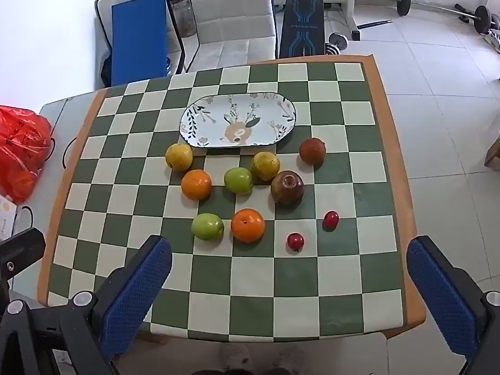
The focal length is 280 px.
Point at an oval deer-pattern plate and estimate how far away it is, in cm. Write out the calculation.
Location: (233, 119)
Endpoints: (180, 123), (296, 117)
Span in the image = sqrt((296 - 180)^2 + (123 - 117)^2) = 116 px
Actual span: about 28.2 cm
Distance from the camera = focal length * actual span / span in the image = 280 * 28.2 / 116 = 68.1 cm
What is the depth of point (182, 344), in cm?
95.1
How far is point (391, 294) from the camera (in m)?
0.454
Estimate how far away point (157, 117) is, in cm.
70.0
